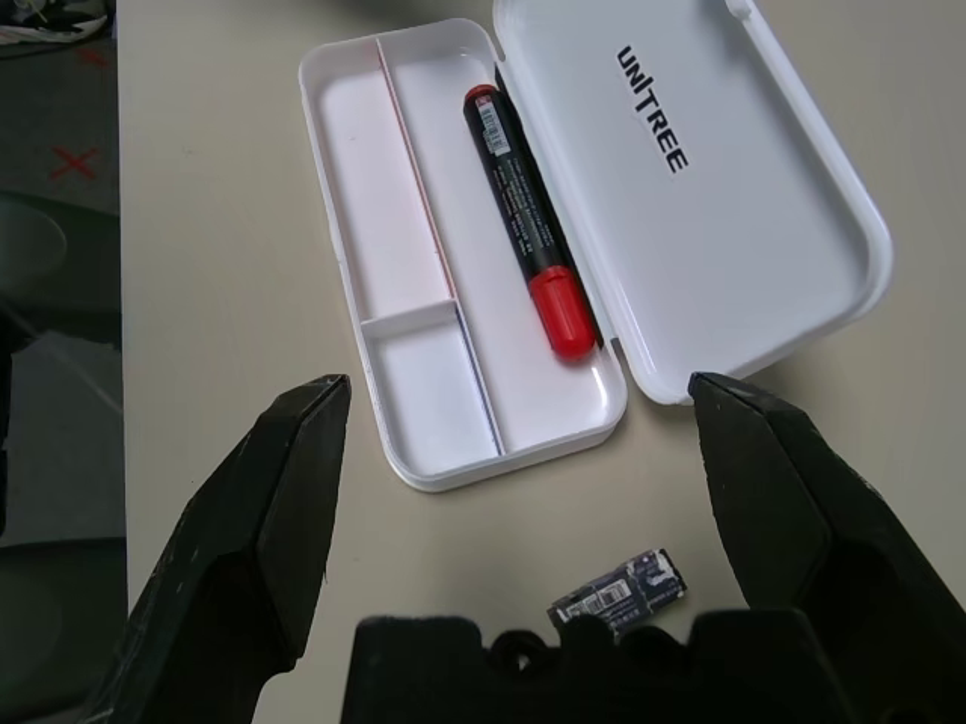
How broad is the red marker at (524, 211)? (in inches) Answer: The red marker at (524, 211) measures 0.7 in across.
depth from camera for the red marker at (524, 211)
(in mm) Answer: Relative to the camera, the red marker at (524, 211) sits at a depth of 229 mm.
